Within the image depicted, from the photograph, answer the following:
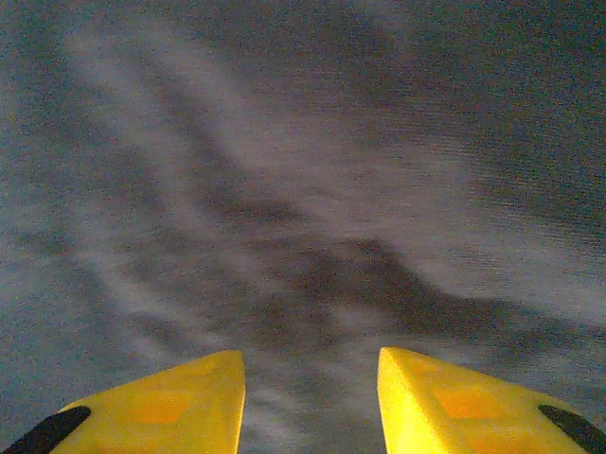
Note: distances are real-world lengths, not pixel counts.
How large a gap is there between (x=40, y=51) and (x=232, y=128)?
69 millimetres

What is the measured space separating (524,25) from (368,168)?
0.057 metres

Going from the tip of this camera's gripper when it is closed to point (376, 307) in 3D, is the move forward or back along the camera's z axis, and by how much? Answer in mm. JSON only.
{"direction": "forward", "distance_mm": 22}

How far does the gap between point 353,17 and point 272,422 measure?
129 millimetres

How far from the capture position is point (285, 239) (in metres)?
0.116

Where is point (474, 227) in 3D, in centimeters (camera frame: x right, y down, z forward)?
(5.1, -0.1, 10.9)

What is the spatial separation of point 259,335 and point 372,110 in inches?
3.07

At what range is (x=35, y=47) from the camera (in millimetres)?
120

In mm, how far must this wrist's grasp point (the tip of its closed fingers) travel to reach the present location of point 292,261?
35

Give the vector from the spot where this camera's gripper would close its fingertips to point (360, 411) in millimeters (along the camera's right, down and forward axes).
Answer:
(17, 24, 27)

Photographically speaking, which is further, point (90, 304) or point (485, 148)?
point (90, 304)

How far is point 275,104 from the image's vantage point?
0.369 feet

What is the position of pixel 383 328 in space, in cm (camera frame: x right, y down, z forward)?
(2.5, 3.0, 11.6)

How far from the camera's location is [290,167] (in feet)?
0.374

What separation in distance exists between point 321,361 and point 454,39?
4.09 inches

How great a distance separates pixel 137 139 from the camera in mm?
119

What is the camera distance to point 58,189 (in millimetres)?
124

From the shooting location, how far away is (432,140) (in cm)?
10.8

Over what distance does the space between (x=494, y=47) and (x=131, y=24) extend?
0.109 metres

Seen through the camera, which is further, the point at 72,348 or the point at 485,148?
the point at 72,348

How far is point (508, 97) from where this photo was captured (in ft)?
0.342

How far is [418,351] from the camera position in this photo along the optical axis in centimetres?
11.5

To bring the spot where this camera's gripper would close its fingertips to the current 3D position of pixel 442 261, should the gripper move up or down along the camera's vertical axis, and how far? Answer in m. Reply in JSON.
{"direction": "up", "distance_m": 0.025}

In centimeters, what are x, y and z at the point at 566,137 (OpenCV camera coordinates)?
(7.4, -2.6, 10.3)
